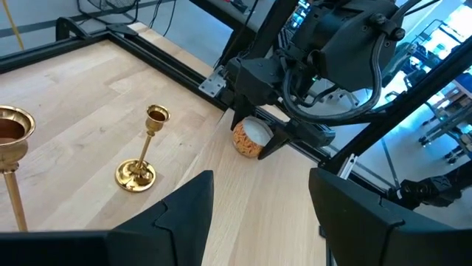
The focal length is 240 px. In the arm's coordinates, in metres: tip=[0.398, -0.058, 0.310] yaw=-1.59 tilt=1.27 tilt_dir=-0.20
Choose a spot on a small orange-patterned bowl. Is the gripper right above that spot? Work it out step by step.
Small orange-patterned bowl: pixel (250, 138)
Spot straight below the gripper: below the picture
Offset right in the picture ≈ 0.075 m
Offset up in the picture ≈ 0.189 m
Picture right, in the arm's axes = (cos(yaw), sin(yaw)) = (cos(-1.59), sin(-1.59)) = (-0.019, -1.000)
Picture up, in the arm's axes = (-sin(yaw), cos(yaw)) = (1.000, -0.019)
Move = offset right × picture right + offset up × picture up = 0.075 × (-0.019, -1.000) + 0.189 × (1.000, -0.019) = (0.188, -0.079) m
Goal = tip + move = (0.398, -0.058) + (0.188, -0.079) = (0.586, -0.137) m
Length of the move = √(0.188² + (-0.079)²) = 0.204 m
Lined up (within 0.02 m)? 0.204 ≥ 0.02, so no
